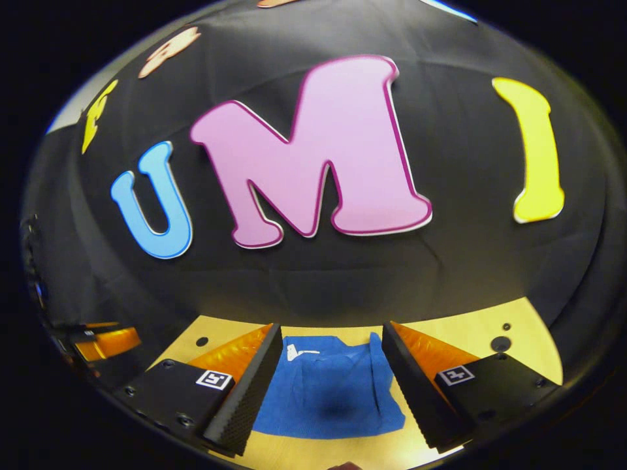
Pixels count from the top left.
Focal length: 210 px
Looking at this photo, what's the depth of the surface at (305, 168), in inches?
10.9 inches, roughly.
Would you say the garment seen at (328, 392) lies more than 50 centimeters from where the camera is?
no
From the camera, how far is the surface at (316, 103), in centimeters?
Close to 22.2 centimeters.
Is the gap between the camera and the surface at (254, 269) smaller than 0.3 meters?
no
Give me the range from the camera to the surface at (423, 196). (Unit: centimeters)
About 25.9 centimeters from the camera.
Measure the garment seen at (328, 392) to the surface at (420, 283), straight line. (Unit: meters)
Roughly 0.312 meters.
